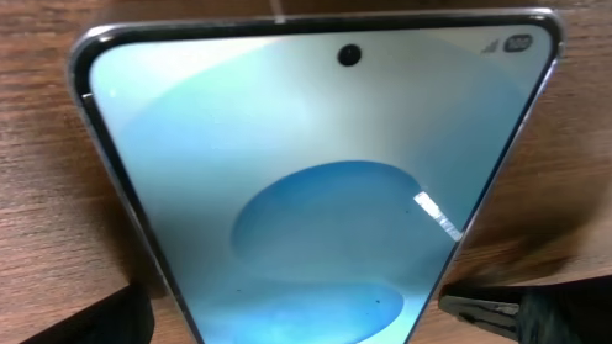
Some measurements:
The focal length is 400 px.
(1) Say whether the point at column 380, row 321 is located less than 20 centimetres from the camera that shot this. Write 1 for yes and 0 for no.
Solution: 1
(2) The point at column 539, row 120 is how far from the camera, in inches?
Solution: Roughly 3.3 inches.
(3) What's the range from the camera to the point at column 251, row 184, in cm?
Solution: Roughly 7.0 centimetres.
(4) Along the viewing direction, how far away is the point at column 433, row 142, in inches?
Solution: Roughly 2.8 inches.
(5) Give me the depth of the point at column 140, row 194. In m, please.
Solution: Roughly 0.068 metres.
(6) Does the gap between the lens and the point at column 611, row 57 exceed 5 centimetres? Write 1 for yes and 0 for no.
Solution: 1
